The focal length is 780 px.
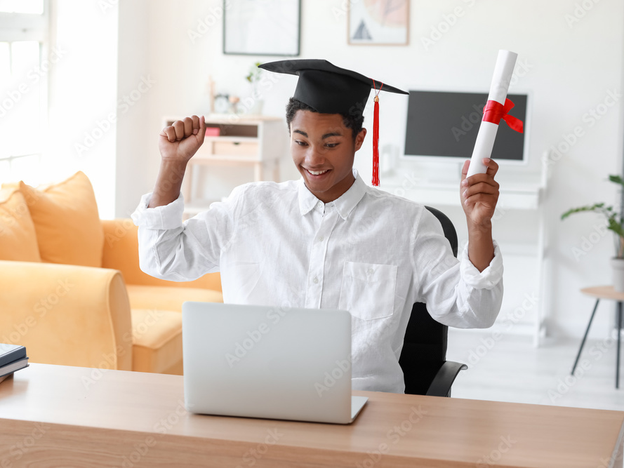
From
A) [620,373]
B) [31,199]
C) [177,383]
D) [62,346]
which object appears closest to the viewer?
[177,383]

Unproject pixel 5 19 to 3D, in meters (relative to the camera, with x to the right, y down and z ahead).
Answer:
(-1.45, -1.01, 3.64)

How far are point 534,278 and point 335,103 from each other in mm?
3130

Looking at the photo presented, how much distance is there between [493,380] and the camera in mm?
3682

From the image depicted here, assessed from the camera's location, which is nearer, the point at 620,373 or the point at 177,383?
the point at 177,383

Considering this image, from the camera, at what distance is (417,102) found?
428 cm

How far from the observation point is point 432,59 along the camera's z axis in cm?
439

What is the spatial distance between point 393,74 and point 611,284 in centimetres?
169

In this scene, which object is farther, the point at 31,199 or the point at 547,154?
the point at 547,154

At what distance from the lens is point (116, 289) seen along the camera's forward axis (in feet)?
8.03

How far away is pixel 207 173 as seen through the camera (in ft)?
15.4

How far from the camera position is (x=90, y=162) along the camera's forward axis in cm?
418

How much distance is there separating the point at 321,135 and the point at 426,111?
9.04ft

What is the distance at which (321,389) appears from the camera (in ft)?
3.98

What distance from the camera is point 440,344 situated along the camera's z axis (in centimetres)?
190

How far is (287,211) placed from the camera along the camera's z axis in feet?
5.73

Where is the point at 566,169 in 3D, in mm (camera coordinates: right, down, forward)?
(1410, -358, 4335)

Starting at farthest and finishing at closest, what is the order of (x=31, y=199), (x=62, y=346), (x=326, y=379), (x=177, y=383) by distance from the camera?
1. (x=31, y=199)
2. (x=62, y=346)
3. (x=177, y=383)
4. (x=326, y=379)

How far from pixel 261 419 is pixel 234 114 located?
3.21m

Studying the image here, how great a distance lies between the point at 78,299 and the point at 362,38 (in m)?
2.60

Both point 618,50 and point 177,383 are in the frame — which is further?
point 618,50

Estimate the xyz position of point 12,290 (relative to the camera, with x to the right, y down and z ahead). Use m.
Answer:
(-0.94, 0.18, 2.42)

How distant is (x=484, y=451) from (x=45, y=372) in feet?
2.80
